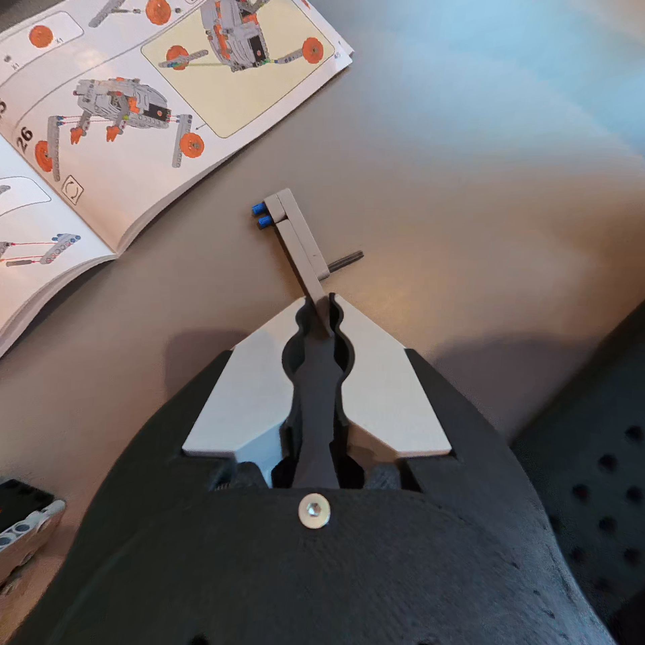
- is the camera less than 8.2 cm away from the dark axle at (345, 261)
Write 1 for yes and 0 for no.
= 0
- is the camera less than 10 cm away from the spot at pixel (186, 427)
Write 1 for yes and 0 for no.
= 1
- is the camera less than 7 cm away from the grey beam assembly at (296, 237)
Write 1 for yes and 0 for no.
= 0
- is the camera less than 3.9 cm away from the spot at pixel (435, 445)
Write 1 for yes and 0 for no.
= 0
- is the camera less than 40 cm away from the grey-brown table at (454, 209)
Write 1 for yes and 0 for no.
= 1
